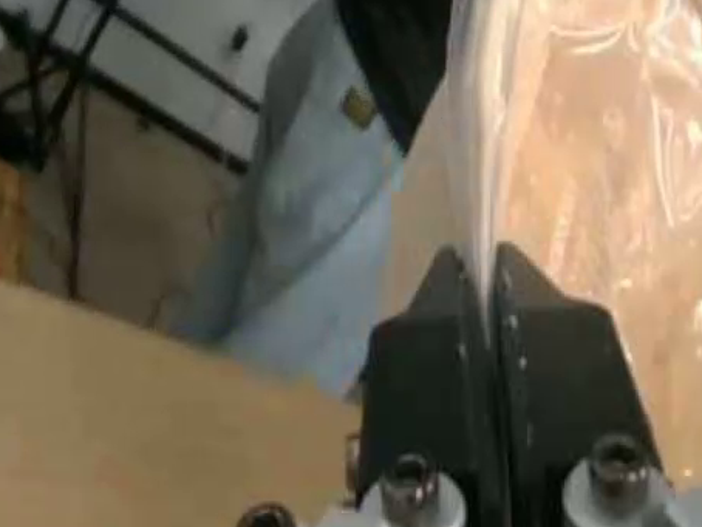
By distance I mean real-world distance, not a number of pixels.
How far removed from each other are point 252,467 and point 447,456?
23.24 inches

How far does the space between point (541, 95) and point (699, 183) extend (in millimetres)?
57

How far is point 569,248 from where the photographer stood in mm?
199

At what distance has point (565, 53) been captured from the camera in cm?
19.3

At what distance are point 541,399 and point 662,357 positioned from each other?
114mm

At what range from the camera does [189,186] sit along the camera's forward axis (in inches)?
104.15

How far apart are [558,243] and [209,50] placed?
8.462ft

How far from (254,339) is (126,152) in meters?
1.506

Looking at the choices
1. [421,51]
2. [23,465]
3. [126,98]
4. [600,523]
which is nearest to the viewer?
[600,523]

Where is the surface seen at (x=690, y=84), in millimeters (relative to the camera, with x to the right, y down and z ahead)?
(98, -39, 207)

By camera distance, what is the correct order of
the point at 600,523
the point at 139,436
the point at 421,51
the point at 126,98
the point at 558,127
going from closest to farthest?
the point at 600,523
the point at 558,127
the point at 139,436
the point at 421,51
the point at 126,98

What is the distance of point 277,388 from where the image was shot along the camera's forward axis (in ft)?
2.609

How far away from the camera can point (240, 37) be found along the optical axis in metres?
2.673

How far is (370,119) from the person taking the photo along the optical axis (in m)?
1.094

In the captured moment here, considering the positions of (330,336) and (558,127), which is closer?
(558,127)

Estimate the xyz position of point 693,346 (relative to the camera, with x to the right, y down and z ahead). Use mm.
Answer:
(98, 18, 207)

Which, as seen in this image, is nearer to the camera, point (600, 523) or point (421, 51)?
point (600, 523)

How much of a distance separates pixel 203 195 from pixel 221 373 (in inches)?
79.07

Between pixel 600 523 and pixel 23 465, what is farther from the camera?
pixel 23 465

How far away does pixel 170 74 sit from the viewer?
2652 mm

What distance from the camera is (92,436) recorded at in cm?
57.1

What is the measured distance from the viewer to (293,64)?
3.948 feet

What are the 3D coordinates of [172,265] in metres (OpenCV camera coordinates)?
(-0.520, 0.002, 2.270)
